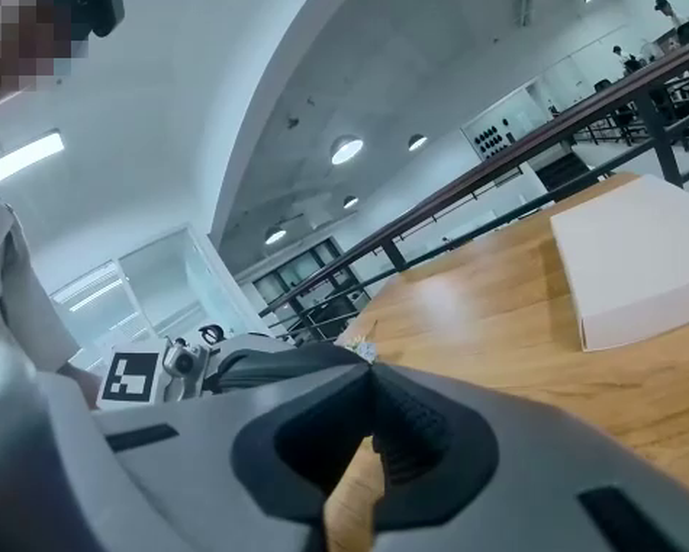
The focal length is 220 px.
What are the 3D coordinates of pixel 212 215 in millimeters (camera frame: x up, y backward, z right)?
(651, -2272, -1510)

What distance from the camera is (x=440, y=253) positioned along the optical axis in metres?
0.938

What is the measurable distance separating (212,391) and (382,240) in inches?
40.63

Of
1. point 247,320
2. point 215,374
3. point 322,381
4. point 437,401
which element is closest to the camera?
point 437,401

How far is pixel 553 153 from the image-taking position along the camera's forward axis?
10.874 ft

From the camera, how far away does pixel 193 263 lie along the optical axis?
275.2 centimetres

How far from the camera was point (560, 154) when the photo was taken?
126.92 inches

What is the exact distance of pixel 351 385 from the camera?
0.093 meters

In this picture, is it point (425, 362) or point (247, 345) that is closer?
point (247, 345)

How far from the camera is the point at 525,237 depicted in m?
0.469

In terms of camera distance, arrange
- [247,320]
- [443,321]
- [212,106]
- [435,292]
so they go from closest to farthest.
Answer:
[443,321], [435,292], [212,106], [247,320]

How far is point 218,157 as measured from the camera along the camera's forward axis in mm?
1673

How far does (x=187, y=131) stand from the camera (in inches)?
67.27

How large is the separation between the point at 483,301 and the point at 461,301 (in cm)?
6.0

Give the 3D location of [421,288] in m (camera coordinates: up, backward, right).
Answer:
(-0.043, -0.681, 0.247)

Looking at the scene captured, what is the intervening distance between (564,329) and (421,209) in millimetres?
789

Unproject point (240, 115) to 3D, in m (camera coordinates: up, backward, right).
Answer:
(1.105, -1.262, -0.771)

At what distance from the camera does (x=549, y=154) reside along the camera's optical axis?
3.394 m

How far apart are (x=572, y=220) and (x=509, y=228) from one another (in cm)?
34.3

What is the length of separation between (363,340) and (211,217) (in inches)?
102.15

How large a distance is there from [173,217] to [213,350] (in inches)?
115.88

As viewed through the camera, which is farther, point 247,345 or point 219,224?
point 219,224
